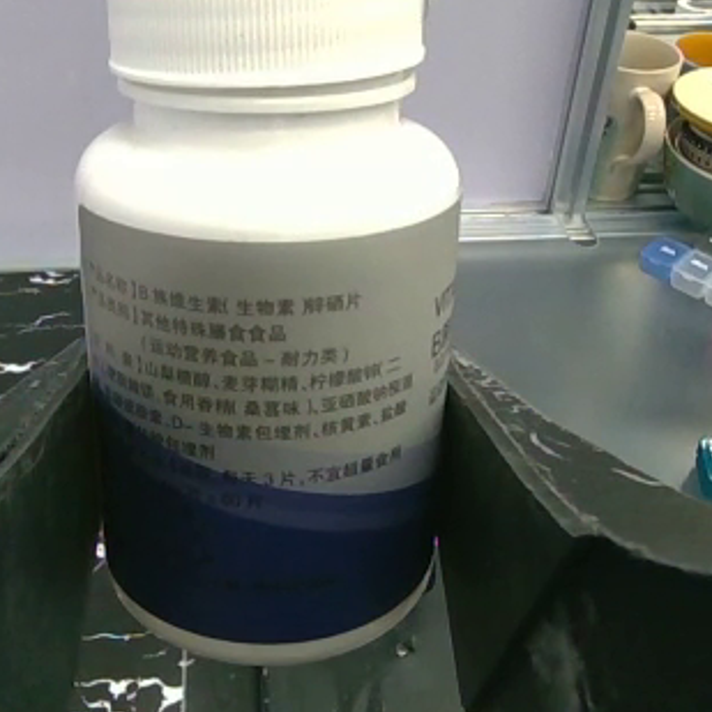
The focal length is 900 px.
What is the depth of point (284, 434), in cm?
10.6
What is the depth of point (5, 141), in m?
0.778
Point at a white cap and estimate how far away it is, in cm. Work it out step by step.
Location: (323, 17)
Edge pixels: (108, 27), (421, 13)
Size in pixels = √((421 − 108)² + (27 − 13)²) = 313 px
True size ≈ 3.6 cm
Distance from the camera = focal length × true size ÷ size in pixels = 900 × 3.6 ÷ 313 = 10.4 cm
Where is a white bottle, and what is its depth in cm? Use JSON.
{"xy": [270, 217], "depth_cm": 9.7}
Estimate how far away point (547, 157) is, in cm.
82.6
